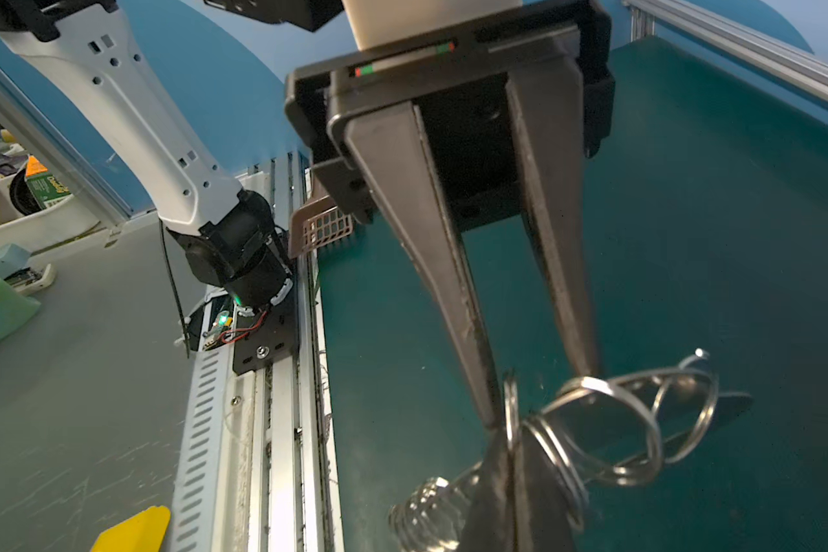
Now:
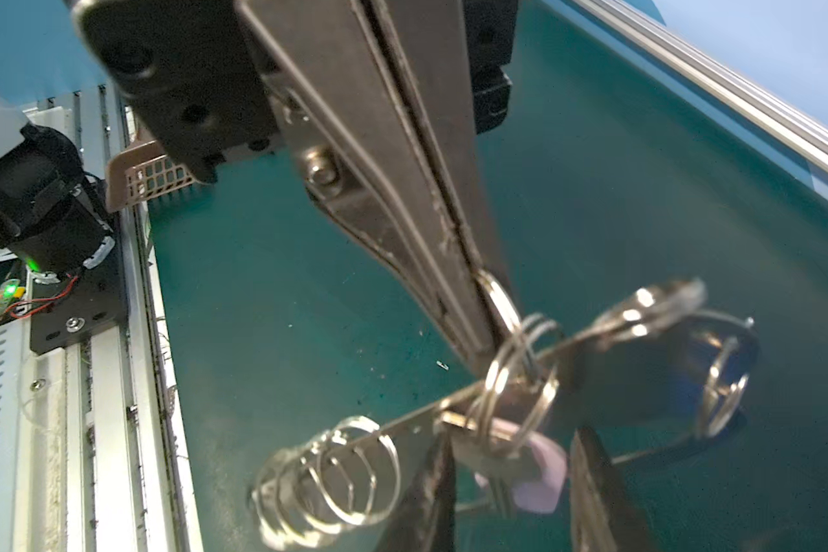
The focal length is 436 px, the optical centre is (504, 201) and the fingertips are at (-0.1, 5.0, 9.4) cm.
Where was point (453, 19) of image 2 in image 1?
[576, 118]
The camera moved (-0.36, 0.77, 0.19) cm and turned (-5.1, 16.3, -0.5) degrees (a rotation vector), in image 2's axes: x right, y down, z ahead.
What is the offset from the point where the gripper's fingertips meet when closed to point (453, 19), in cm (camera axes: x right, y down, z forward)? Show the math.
Same point in image 1: (576, 118)
Lens distortion: small, but non-square pixels can throw off triangulation
Depth by eye: about 9.4 cm
Right of the camera: about -1.1 cm
Down from the camera: about -3.7 cm
From the fingertips = (right, down, depth) - fingertips = (-1.1, -3.7, 9.4) - (-0.1, 5.0, 9.4) = (-1.0, -8.7, 0.0) cm
Is that point where the fingertips would close? no
